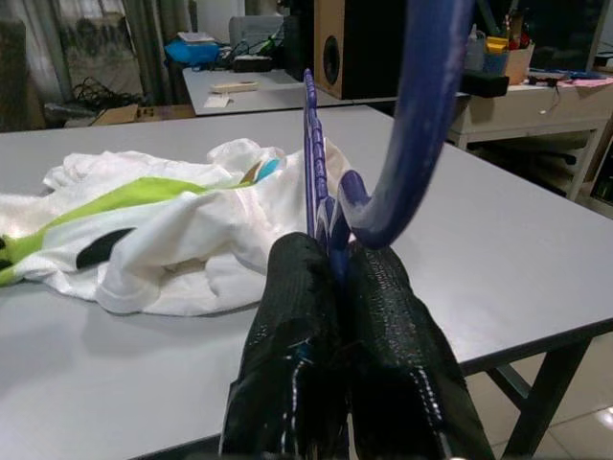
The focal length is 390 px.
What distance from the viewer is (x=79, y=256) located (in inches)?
12.25

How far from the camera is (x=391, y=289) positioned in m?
0.067

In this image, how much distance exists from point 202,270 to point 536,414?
1.534 ft

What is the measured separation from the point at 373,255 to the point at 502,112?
1.160 metres

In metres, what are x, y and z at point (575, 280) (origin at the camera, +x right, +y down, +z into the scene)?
(0.233, 0.045, 0.334)

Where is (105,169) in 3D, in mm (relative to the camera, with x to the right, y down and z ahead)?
(-243, -72, 464)

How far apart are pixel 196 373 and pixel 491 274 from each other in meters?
0.256

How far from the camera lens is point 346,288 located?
74mm

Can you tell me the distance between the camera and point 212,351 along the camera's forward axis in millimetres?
258

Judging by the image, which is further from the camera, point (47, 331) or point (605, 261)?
point (605, 261)

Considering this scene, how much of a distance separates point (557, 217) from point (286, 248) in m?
0.463

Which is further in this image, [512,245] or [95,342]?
[512,245]

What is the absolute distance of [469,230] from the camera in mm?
406

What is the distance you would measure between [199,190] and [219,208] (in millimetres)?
83

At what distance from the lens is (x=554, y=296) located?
315 mm

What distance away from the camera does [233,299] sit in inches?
11.15

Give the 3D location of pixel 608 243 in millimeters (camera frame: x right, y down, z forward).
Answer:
(306, 15, 389)

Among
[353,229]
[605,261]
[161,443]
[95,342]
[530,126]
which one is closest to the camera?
[353,229]

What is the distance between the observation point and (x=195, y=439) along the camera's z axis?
209 millimetres

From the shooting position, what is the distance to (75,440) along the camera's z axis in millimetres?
209

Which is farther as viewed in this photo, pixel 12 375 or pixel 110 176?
pixel 110 176

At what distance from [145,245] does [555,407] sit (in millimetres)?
515

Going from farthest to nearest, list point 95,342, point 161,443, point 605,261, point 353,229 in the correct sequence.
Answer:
point 605,261, point 95,342, point 161,443, point 353,229
